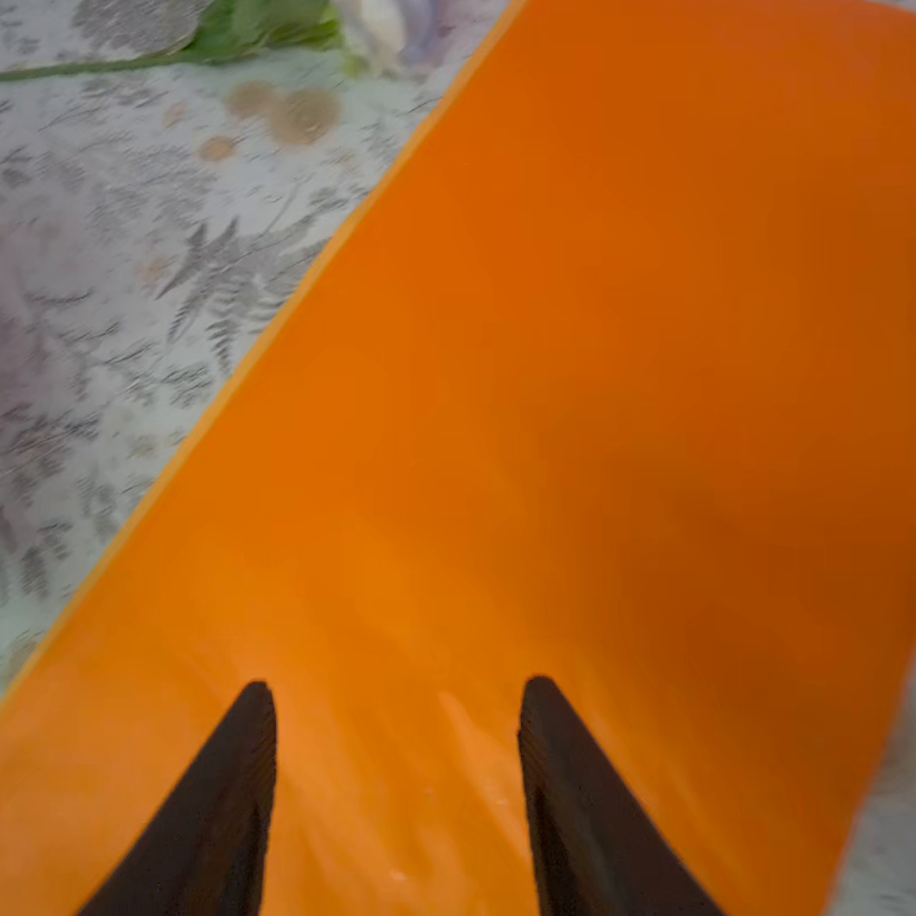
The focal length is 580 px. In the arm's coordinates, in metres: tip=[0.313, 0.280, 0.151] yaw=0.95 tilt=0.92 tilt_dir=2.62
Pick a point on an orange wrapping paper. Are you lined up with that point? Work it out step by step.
Orange wrapping paper: pixel (613, 372)
Spot straight below the gripper: (445, 696)
Offset right in the image ≈ 0.081 m
Offset up in the image ≈ 0.119 m
Image right, in the arm's axes = (cos(yaw), sin(yaw)) = (cos(0.95), sin(0.95)) = (0.582, 0.813)
Image up, in the arm's axes = (-sin(yaw), cos(yaw)) = (-0.813, 0.582)
Move = offset right × image right + offset up × image up = 0.081 × (0.582, 0.813) + 0.119 × (-0.813, 0.582) = (-0.050, 0.135) m
Target = tip + move = (0.313, 0.280) + (-0.050, 0.135) = (0.263, 0.415) m
Length of the move = √((-0.050)² + 0.135²) = 0.144 m
Lined up (within 0.02 m)? 0.144 ≥ 0.02, so no
